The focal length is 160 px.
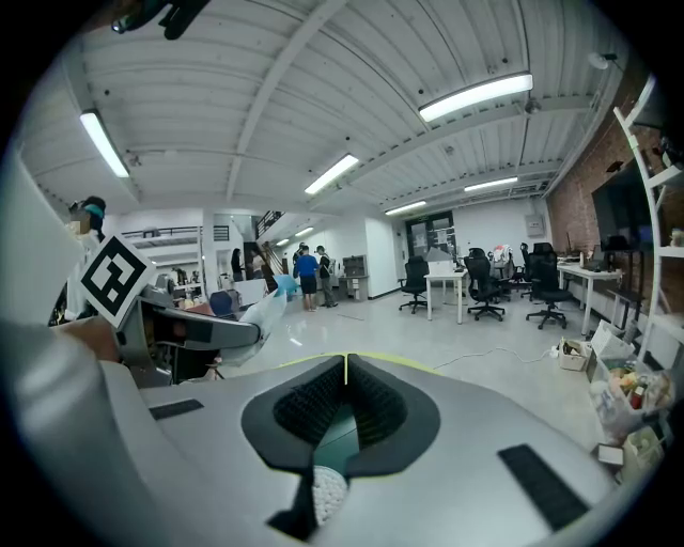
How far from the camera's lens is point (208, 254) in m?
2.934

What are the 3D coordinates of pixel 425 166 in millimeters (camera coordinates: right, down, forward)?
(1815, -2451, 3004)

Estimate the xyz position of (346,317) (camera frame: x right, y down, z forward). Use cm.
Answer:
(4.7, 94.4, 353.7)

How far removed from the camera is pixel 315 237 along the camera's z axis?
6136 millimetres

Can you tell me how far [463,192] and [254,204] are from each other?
19.251ft

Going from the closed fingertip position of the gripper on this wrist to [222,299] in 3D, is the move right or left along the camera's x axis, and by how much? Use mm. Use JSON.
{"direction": "left", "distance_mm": 2534}

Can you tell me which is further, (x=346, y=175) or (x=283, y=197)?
(x=283, y=197)

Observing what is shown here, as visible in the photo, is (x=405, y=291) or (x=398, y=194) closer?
(x=405, y=291)

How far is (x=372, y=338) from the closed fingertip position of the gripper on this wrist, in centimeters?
251.1

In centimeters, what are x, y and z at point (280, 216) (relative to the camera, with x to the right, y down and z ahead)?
(-208.0, -192.1, 488.5)

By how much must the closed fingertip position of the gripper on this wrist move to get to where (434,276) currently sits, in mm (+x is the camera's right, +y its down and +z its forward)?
(1463, -42, 2331)

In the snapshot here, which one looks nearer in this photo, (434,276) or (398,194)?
(434,276)

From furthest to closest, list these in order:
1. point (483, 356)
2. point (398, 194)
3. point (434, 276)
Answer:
point (398, 194) > point (434, 276) > point (483, 356)

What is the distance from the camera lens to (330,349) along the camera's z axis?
85.96 inches

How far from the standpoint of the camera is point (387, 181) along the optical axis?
3672 mm

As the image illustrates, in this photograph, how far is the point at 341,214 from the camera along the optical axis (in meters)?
5.307

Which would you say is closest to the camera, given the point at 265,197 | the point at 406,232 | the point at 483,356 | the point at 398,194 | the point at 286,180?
the point at 483,356

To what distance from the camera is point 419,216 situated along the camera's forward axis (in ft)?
17.900

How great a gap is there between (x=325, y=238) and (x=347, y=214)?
4.229ft

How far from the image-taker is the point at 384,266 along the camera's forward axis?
17.897 feet

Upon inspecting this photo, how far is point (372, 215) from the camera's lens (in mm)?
5084

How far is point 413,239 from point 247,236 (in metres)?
6.073

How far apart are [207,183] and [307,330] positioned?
3698 mm

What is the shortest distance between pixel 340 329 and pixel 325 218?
169.31 inches

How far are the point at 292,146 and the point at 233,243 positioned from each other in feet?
14.258

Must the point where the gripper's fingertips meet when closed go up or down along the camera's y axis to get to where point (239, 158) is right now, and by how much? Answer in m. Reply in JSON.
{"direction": "up", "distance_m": 1.853}

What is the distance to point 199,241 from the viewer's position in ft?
7.903
